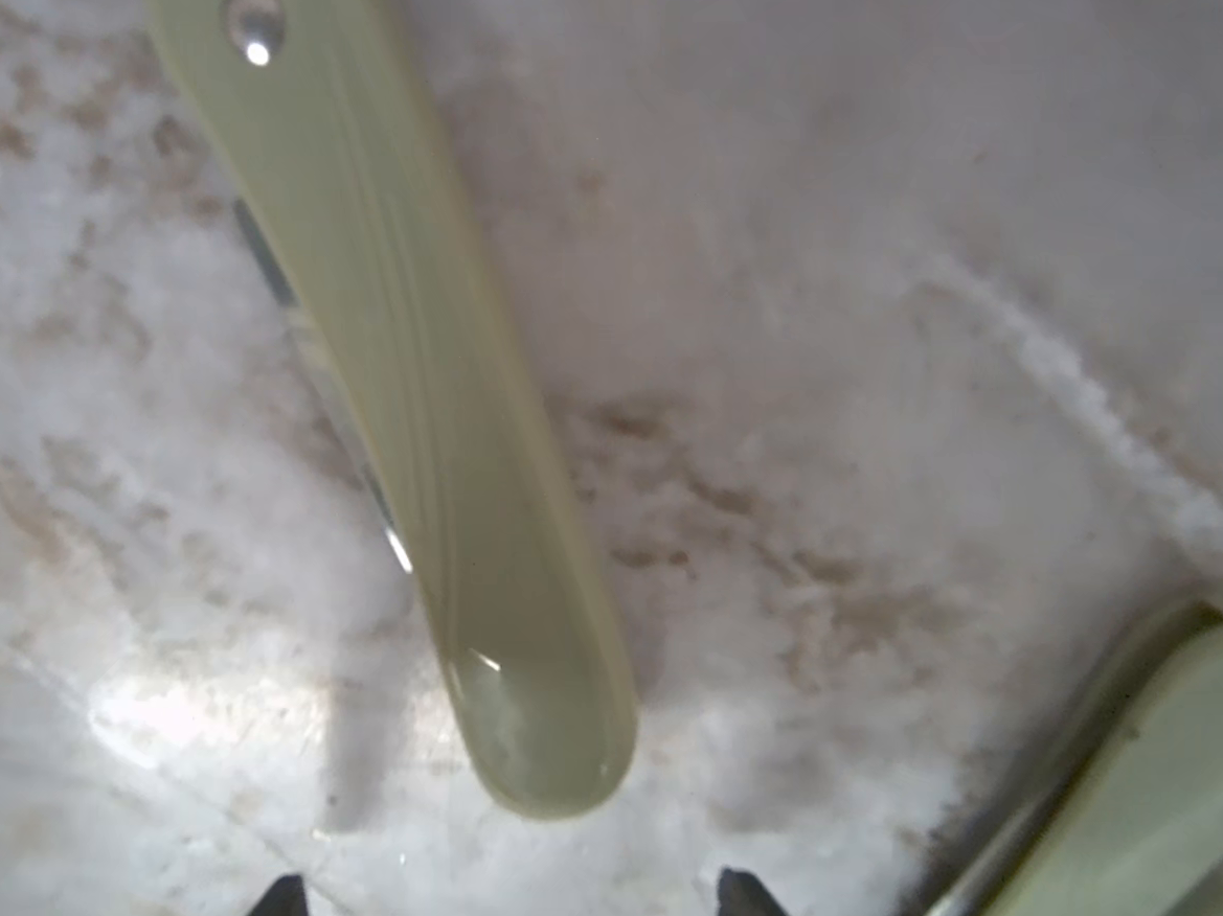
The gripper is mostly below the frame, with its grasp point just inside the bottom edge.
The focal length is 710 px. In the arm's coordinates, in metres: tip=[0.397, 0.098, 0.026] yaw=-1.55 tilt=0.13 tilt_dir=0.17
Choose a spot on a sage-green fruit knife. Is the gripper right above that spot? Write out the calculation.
Sage-green fruit knife: at (284, 47)
Spot straight below the gripper: (524, 846)
Offset right in the picture ≈ -0.024 m
Offset up in the picture ≈ 0.097 m
Picture right, in the arm's axes = (cos(yaw), sin(yaw)) = (cos(-1.55), sin(-1.55)) = (0.021, -1.000)
Picture up, in the arm's axes = (-sin(yaw), cos(yaw)) = (1.000, 0.021)
Move = offset right × picture right + offset up × picture up = -0.024 × (0.021, -1.000) + 0.097 × (1.000, 0.021) = (0.096, 0.026) m
New position = tip + move = (0.397, 0.098) + (0.096, 0.026) = (0.493, 0.124) m
Length of the move = √(0.096² + 0.026²) = 0.099 m
Lined up (within 0.02 m)? 0.099 ≥ 0.02, so no
